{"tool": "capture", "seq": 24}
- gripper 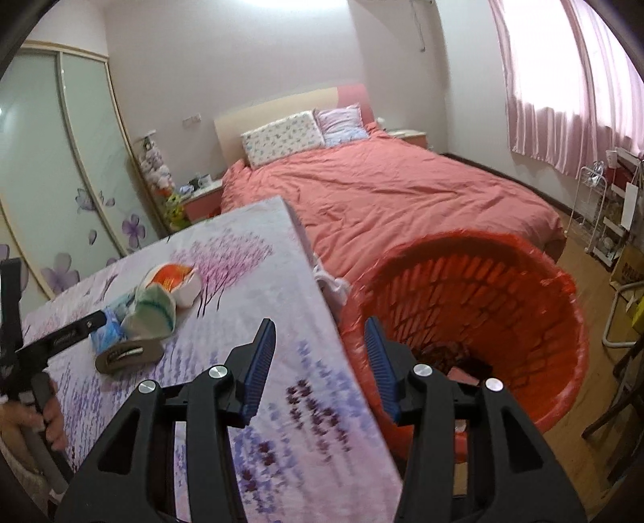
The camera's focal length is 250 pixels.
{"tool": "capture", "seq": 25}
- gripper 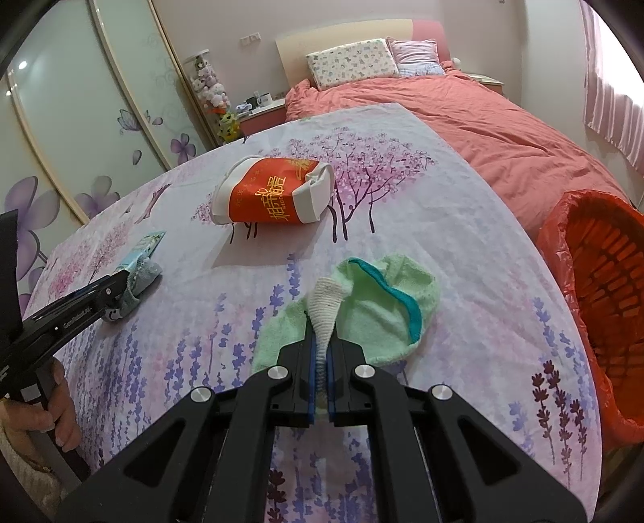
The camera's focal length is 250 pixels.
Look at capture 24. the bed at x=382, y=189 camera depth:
109.4 cm
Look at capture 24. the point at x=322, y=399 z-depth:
16.7 cm
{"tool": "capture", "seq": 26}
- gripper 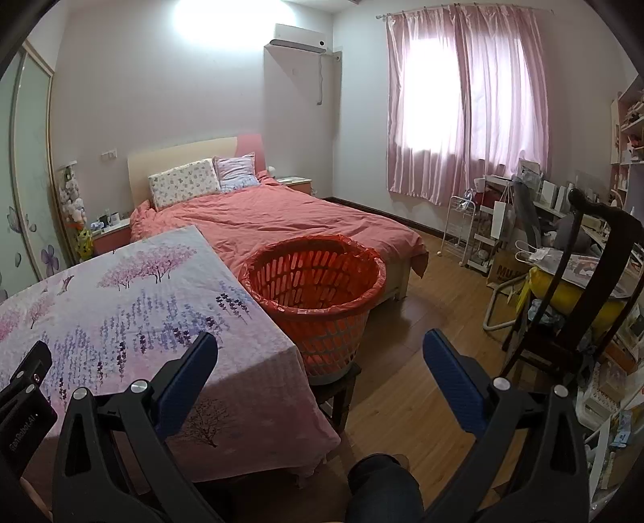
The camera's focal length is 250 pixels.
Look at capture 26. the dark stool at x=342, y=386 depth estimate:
50.4 cm
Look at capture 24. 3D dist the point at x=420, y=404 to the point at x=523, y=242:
30.0 cm
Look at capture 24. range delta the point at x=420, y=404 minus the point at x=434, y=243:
-24.5 cm
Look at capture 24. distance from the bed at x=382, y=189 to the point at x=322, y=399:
106.6 cm
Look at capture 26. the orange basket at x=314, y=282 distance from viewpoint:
61.2 cm
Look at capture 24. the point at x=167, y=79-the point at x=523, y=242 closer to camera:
the point at x=523, y=242
